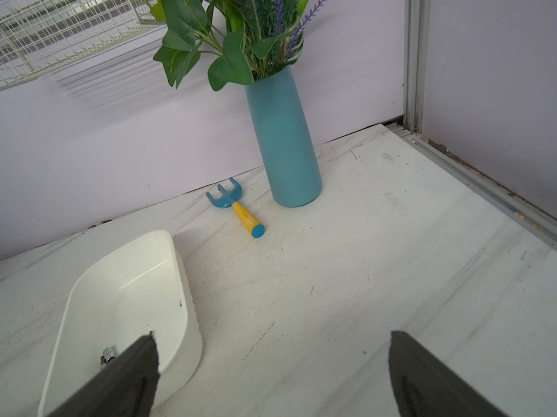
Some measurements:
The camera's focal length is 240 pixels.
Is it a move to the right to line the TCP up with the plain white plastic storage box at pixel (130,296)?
No.
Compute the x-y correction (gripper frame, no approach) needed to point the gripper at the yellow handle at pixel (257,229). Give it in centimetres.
Left: 2.7 centimetres and down: 12.7 centimetres.
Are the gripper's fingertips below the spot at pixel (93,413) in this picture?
No.
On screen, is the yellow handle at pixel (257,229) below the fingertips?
No.
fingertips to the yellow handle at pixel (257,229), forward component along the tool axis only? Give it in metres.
0.294 metres.
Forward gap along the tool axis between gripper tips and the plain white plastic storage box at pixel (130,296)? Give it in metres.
0.239 metres.
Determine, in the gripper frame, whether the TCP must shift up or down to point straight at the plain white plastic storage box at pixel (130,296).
Down.
